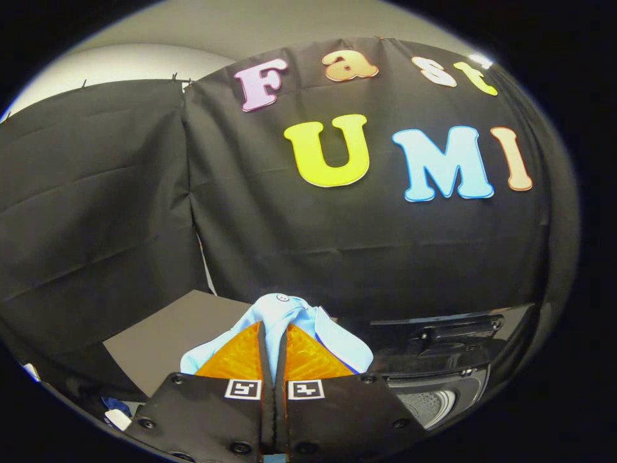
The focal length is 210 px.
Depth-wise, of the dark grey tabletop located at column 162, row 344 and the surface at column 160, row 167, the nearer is the dark grey tabletop located at column 162, row 344.
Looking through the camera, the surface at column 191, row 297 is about 42.5 centimeters away.
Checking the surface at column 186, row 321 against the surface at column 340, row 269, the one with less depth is the surface at column 186, row 321.
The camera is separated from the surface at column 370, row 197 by 74.7 centimeters.
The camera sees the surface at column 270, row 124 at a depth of 76.9 centimeters.
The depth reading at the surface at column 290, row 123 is 75.9 centimeters.
